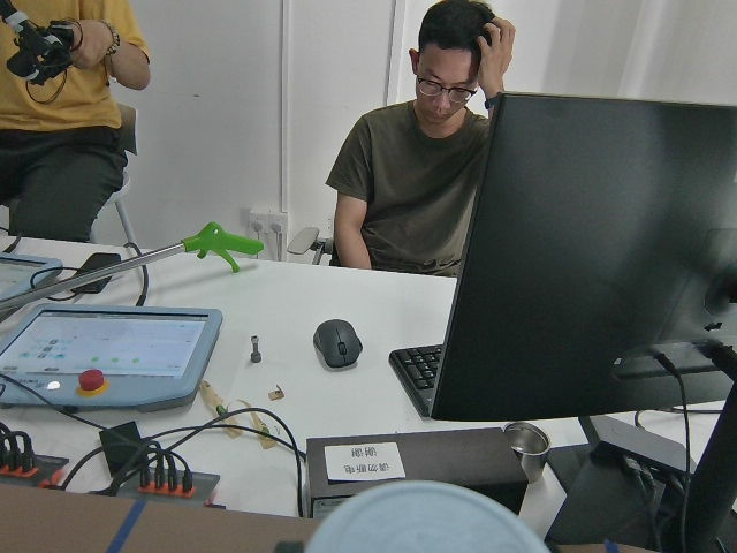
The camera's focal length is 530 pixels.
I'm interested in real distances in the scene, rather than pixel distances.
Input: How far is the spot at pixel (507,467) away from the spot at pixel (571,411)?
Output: Around 92 millimetres.
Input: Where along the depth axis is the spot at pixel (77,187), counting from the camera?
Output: That's 1344 millimetres.
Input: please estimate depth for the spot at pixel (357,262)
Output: 1393 millimetres, roughly.
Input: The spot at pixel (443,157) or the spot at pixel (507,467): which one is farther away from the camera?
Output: The spot at pixel (443,157) is more distant.
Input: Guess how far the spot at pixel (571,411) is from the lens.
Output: The depth is 546 millimetres.
